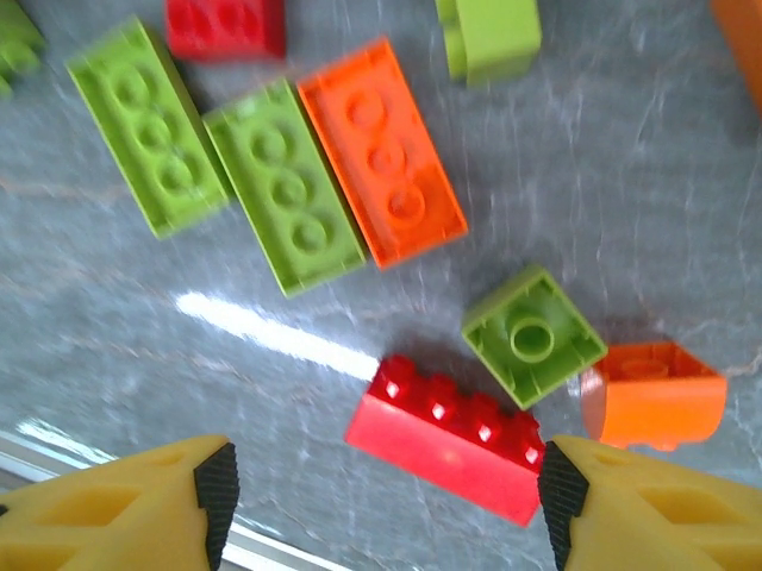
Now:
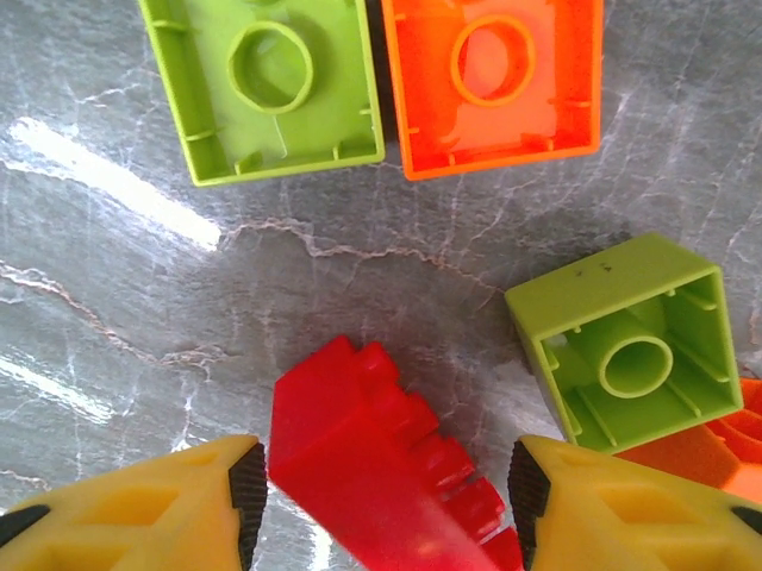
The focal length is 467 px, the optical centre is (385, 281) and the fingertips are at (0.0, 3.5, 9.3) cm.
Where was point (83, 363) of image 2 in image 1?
[247, 409]
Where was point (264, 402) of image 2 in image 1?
[345, 416]
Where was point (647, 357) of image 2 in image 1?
[540, 334]
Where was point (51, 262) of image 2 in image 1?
[227, 355]
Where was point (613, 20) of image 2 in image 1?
[469, 166]
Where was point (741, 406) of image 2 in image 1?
[605, 352]
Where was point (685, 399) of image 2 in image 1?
[576, 354]
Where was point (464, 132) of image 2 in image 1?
[404, 239]
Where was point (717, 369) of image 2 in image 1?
[582, 332]
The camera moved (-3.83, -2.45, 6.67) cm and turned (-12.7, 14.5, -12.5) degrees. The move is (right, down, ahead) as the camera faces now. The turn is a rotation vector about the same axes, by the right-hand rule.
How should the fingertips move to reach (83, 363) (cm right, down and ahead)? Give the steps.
Same point in image 1: (247, 409)
Lens distortion: small
Corrected for the turn = (247, 409) rotated by (12.7, -14.5, 12.5) degrees = (96, 262)
Parallax in y = 262 - 363 = -101 px
Pixels from centre = 262 - 281 = -19 px
Depth = (focal length · move down - pixels from centre · move ahead) / parallax = (467 · (-2.45) - (-19) · 6.67) / (-101) = (-1144.15 - (-126.73)) / (-101) = -1017.42 / (-101) = 10.1 cm
Right of the camera = (x - centre x) · depth / focal length = (83 - 385) · 10.1 / 467 = -6.5 cm
Down from the camera = (y - centre y) · depth / focal length = (363 - 281) · 10.1 / 467 = 1.8 cm
From the fingertips = (right, down, depth) - fingertips = (-6.5, 1.8, 10.1) - (0.0, 3.5, 9.3) = (-6.5, -1.7, 0.8) cm
Between the fingers? no
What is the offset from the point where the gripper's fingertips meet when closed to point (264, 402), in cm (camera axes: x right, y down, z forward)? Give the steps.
Same point in image 1: (345, 416)
Lens distortion: small
Corrected for the turn = (345, 416) rotated by (12.7, -14.5, 12.5) degrees = (207, 289)
Parallax in y = 289 - 402 = -113 px
Pixels from centre = 289 - 281 = 8 px
Depth = (focal length · move down - pixels from centre · move ahead) / parallax = (467 · (-2.45) - 8 · 6.67) / (-113) = (-1144.15 - 53.36) / (-113) = -1197.51 / (-113) = 10.6 cm
Right of the camera = (x - centre x) · depth / focal length = (264 - 385) · 10.6 / 467 = -2.7 cm
Down from the camera = (y - centre y) · depth / focal length = (402 - 281) · 10.6 / 467 = 2.7 cm
From the fingertips = (right, down, depth) - fingertips = (-2.7, 2.7, 10.6) - (0.0, 3.5, 9.3) = (-2.7, -0.8, 1.3) cm
Between the fingers? maybe
